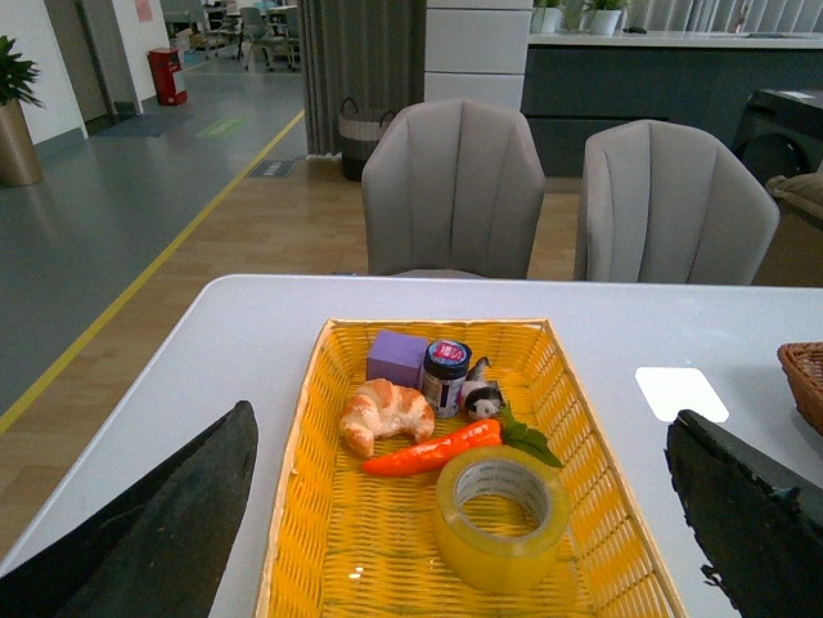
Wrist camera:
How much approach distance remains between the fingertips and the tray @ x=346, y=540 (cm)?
20.1 cm.
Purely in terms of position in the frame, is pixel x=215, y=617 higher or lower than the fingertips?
Lower.
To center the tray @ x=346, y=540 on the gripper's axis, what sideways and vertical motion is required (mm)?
63 mm to the left / 309 mm down.
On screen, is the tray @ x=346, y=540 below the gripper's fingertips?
Yes.
